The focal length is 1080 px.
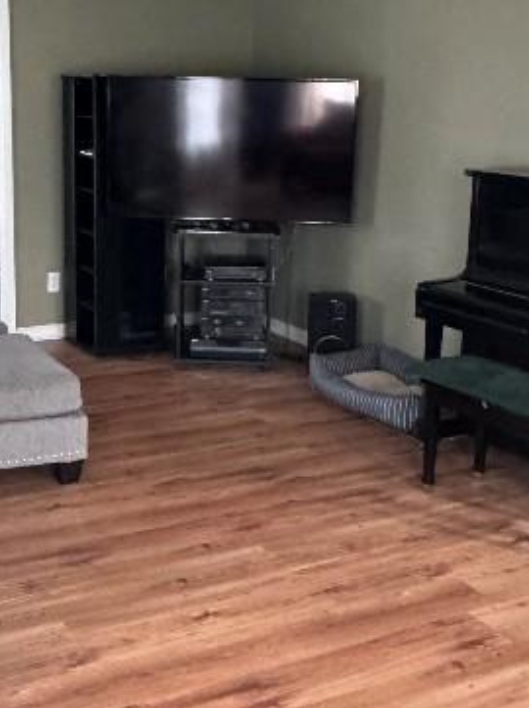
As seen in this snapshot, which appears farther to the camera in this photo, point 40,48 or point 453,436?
point 40,48

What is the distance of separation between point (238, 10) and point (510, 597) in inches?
165

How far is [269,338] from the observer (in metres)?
6.03

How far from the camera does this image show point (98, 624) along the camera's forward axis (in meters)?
3.07

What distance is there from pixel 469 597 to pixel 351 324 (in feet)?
8.26

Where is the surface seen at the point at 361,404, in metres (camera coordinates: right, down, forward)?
(0.43, 0.23, 4.97)

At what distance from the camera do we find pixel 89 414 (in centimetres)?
493

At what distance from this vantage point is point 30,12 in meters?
5.77

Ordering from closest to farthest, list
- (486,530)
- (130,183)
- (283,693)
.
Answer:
(283,693), (486,530), (130,183)

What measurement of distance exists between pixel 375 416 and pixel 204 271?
1370mm

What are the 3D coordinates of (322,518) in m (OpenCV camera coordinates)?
(0.20, 0.59, 3.91)

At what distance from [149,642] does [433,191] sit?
2.97 meters

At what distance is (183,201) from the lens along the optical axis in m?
5.58

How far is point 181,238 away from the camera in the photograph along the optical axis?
579 centimetres

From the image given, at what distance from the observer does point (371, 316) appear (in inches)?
227

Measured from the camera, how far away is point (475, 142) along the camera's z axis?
4.98 metres

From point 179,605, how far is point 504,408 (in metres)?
1.35

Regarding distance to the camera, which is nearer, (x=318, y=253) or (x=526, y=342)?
(x=526, y=342)

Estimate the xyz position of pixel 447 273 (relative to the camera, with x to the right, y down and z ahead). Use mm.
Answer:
(853, -376, 5212)

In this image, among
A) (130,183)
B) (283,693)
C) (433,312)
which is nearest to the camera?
(283,693)

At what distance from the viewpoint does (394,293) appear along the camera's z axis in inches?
220

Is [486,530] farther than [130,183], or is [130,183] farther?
[130,183]

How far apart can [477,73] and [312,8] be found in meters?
1.39
